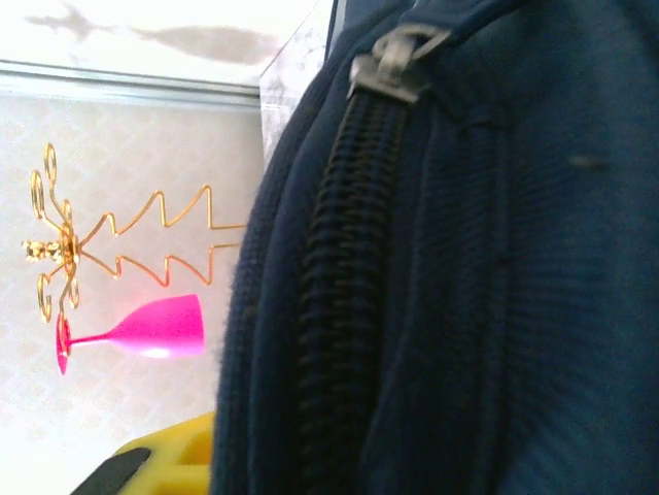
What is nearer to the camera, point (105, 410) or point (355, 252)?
point (355, 252)

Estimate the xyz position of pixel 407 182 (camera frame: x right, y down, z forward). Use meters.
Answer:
(0.018, -0.016, 0.095)

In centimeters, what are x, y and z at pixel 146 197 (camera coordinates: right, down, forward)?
(-31.5, -9.2, 69.5)

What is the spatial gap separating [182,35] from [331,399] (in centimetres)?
59.3

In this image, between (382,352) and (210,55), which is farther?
(210,55)

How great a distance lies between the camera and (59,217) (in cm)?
64.1

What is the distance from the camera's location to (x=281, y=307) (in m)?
0.079

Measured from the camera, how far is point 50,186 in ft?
2.063

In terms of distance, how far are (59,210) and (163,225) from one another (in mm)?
154

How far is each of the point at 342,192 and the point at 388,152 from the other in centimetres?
1.7

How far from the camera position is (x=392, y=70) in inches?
4.08

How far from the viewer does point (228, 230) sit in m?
0.755

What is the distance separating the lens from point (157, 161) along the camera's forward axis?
2.309 feet

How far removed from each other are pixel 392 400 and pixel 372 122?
2.51 inches

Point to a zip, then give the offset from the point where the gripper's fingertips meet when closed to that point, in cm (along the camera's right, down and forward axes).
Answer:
[340, 309], offset (0.2, -2.5, -1.4)

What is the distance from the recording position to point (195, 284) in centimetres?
72.8

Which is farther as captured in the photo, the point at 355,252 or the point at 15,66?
the point at 15,66

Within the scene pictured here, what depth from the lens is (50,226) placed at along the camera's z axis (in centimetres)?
63.1
